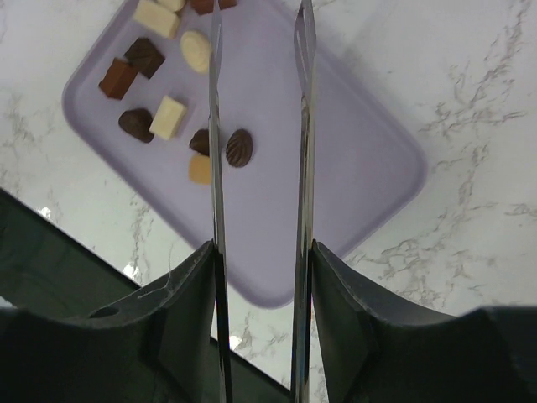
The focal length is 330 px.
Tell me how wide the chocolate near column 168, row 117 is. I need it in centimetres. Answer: The chocolate near column 168, row 117 is roughly 2.4cm across.
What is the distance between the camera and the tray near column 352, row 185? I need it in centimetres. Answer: From where the picture was taken, the tray near column 352, row 185 is about 30.5cm away.
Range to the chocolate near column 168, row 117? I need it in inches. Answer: The depth of the chocolate near column 168, row 117 is 11.9in.
